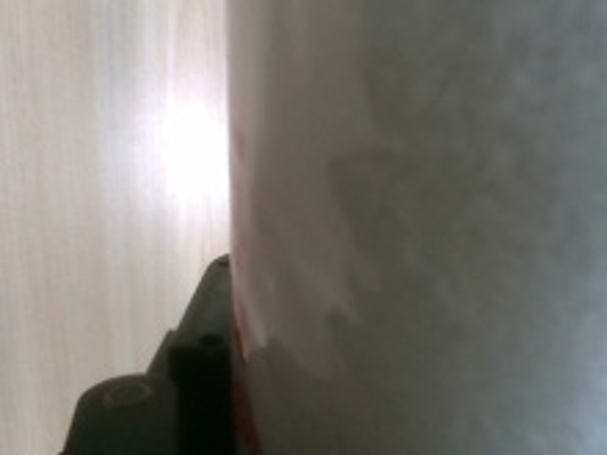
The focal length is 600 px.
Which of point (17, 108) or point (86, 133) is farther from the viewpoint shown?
point (86, 133)

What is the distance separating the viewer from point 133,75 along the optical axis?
238 mm

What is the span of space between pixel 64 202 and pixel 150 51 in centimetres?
7.9

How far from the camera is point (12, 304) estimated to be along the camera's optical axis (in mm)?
185

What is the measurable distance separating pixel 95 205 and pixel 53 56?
5.2 centimetres

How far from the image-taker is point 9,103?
0.611 ft

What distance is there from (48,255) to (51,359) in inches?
1.35

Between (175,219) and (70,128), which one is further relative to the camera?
(175,219)

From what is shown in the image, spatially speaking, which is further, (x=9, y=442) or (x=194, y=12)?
(x=194, y=12)

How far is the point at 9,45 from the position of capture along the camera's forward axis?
0.187 meters

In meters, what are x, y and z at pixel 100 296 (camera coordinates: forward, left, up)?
(0.218, 0.073, -0.025)

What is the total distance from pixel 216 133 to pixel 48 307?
0.125 m

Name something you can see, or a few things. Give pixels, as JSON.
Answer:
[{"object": "bag", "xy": [509, 255]}]

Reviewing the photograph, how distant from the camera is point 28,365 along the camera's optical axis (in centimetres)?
18.9

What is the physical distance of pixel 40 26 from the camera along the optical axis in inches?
7.80

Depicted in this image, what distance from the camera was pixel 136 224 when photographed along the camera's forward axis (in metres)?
0.237

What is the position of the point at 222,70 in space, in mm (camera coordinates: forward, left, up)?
(295, 39, 76)

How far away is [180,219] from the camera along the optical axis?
26.3 centimetres
